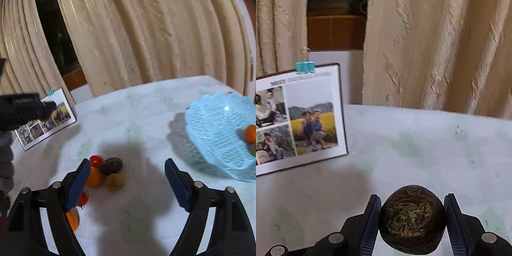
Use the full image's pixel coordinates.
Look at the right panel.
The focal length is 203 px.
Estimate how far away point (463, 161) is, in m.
0.346
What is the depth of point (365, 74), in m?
0.525
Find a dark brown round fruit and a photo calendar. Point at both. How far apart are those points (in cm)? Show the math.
Dark brown round fruit: at (412, 220), depth ≈ 10.3 cm
Photo calendar: at (260, 125), depth ≈ 22.3 cm
Gap across the image ≈ 22.3 cm
Depth gap = 22.3 − 10.3 = 12.0 cm
Straight-line distance = √(gap across the image² + depth gap²) = √(22.3² + 12.0²) = 25.3 cm
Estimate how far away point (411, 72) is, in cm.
56.7
